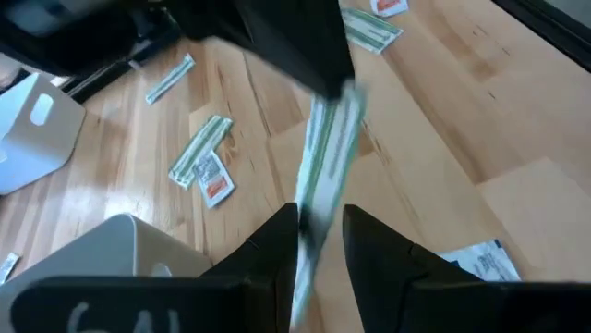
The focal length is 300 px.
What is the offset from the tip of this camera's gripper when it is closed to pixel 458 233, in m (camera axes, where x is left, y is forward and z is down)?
(-0.087, 0.070, 0.020)

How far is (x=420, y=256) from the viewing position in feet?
0.22

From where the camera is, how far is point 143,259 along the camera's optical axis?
0.593 ft

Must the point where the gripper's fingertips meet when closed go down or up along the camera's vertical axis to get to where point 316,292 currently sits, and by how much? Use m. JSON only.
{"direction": "down", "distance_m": 0.064}

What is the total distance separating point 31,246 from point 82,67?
40.4 cm

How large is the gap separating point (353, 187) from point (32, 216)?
1.581ft

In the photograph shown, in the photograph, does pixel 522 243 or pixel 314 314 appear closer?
pixel 522 243

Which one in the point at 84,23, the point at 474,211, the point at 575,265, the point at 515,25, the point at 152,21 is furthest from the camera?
the point at 152,21

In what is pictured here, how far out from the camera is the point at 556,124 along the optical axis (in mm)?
183

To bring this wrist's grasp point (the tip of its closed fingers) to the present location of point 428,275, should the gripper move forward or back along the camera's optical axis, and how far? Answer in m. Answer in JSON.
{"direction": "back", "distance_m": 0.050}

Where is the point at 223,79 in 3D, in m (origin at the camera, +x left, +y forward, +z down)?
(0.095, 0.382, -0.115)

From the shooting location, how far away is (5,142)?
396mm

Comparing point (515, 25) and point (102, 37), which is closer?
point (102, 37)

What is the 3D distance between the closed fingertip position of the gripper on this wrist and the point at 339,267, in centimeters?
10.7

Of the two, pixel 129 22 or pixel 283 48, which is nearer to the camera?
pixel 283 48

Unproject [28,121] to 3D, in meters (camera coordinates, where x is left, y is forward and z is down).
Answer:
(0.386, 0.423, -0.068)

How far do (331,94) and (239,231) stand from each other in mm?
195

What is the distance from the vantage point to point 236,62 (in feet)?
1.27

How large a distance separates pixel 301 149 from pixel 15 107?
0.52 m

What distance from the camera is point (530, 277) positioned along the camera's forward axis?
155 millimetres

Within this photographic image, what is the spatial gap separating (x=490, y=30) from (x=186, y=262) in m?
0.30

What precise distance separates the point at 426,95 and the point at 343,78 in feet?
0.59

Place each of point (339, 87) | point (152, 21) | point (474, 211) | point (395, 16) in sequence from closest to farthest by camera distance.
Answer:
point (339, 87)
point (474, 211)
point (395, 16)
point (152, 21)

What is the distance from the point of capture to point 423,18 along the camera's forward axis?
27.6 centimetres

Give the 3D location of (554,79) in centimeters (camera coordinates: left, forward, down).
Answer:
(-17.1, 19.7, -6.0)

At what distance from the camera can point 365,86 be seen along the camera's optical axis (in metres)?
0.27

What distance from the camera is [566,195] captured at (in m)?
0.16
